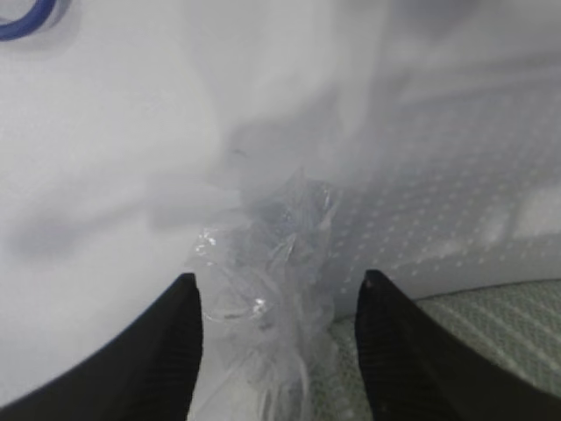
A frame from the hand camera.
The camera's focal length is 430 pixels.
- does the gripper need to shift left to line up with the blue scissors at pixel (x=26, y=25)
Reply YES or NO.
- YES
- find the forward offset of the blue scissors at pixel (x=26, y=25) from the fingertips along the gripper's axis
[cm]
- 3.4 centimetres
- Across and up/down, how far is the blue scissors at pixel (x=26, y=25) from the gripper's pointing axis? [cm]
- left by 7.1 centimetres; up by 6.6 centimetres
